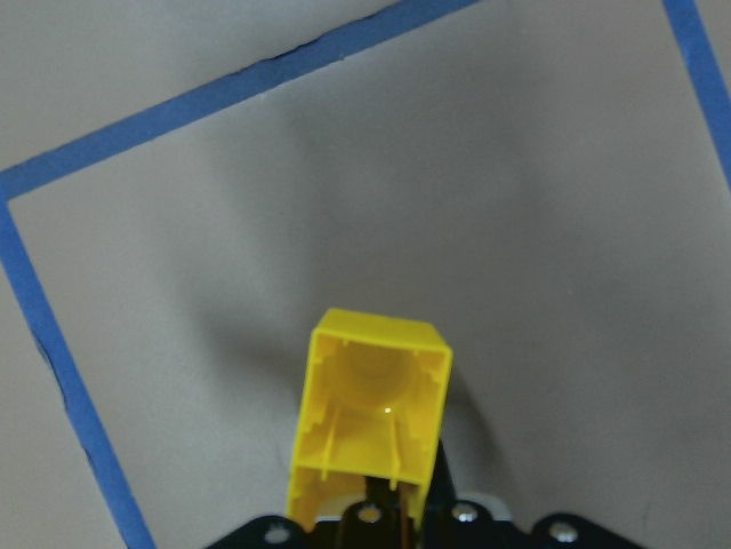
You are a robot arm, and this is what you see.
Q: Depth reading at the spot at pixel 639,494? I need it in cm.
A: 18 centimeters
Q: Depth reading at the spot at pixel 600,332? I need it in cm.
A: 18 centimeters
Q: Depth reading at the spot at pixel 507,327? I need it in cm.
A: 18 centimeters
